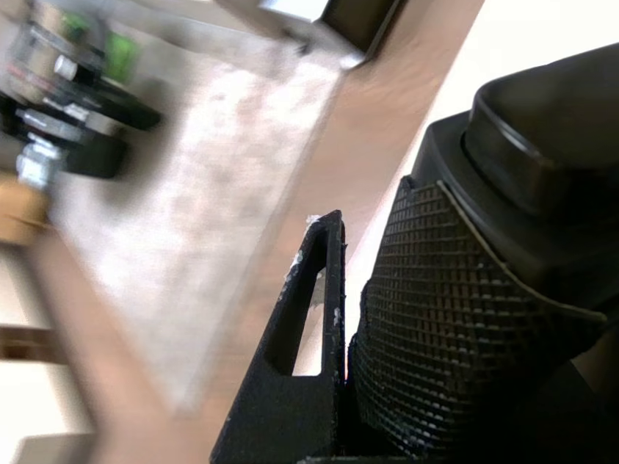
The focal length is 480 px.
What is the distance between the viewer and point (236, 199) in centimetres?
213.4

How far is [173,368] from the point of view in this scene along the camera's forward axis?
2.165 metres

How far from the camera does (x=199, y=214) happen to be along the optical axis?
2325mm

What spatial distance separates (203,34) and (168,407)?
194.6 centimetres

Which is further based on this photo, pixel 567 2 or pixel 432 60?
pixel 432 60

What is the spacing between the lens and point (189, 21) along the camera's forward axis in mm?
2832

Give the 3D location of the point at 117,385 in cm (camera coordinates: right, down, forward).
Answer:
(-97.6, 79.1, 248.4)

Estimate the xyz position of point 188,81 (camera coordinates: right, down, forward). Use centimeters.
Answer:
(-65.8, -82.4, 269.7)

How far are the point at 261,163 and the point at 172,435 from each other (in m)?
1.229

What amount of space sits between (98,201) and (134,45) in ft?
3.573

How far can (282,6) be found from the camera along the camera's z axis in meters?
1.653

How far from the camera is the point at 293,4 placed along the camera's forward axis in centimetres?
161.4

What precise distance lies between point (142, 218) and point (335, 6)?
167.6 centimetres

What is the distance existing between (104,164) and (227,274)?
132.7 cm

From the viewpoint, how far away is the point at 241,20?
1.764m

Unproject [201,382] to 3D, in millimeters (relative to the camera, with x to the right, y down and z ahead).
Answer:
(-446, 628, 1998)

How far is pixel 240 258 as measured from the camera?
2.017 m

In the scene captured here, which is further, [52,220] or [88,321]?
[52,220]

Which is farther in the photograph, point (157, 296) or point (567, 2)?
point (157, 296)

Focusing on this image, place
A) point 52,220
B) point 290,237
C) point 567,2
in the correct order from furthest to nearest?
1. point 52,220
2. point 290,237
3. point 567,2

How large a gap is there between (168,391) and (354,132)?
4.601 feet

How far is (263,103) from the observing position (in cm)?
215.9

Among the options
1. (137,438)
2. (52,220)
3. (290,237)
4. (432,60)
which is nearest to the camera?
(432,60)
